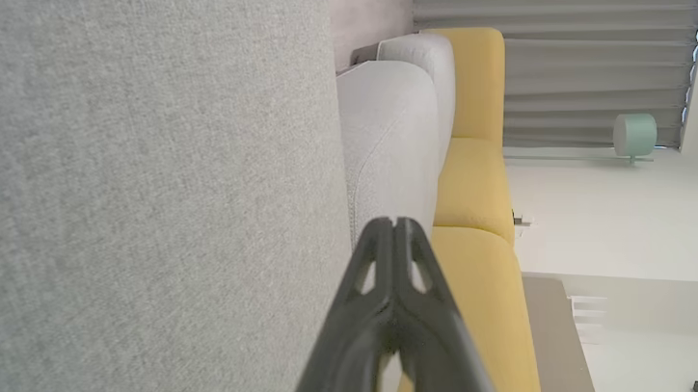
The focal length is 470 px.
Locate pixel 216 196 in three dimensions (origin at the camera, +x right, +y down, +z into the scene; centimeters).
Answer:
(-5.6, 0.0, 20.6)

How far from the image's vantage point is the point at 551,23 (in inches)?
129.51

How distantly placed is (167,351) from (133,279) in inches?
1.33

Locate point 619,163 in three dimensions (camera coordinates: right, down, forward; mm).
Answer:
(1938, -237, 3210)

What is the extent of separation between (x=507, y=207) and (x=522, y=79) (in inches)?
74.02

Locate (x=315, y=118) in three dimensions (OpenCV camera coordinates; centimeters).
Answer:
(-2.3, -5.4, 33.1)

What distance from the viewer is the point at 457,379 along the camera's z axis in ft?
0.214

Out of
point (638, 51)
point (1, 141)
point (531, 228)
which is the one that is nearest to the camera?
point (1, 141)

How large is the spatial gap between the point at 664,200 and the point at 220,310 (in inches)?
118.95

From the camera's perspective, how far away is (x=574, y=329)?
1638 mm

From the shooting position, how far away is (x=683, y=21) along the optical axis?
306.3 cm

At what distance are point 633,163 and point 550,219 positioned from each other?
1.259 metres

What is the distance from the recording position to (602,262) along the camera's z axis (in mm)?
2007

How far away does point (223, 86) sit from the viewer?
21.2 centimetres

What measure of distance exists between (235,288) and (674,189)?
3238 mm

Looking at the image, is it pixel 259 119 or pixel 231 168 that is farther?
pixel 259 119

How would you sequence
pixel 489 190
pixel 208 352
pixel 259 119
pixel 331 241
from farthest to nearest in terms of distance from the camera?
pixel 489 190, pixel 331 241, pixel 259 119, pixel 208 352

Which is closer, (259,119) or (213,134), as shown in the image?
(213,134)

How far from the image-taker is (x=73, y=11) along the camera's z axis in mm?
139

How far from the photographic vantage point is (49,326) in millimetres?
134

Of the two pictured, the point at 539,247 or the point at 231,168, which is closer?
the point at 231,168

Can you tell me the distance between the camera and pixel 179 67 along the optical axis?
0.184 m

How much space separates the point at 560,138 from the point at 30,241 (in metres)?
3.920
